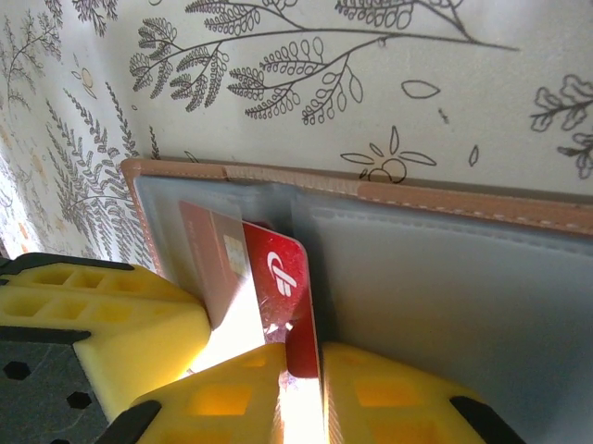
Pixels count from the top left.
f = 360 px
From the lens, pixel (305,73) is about 7.5 cm away.
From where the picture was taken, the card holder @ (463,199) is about 6.2 cm away.
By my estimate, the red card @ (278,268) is 8.6 cm from the camera.
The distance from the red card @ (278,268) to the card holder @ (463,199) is 4.4 cm.
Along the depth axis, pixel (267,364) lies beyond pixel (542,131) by 2.4 cm.
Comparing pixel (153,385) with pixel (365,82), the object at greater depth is pixel (153,385).
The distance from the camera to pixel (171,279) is 13.8 cm.
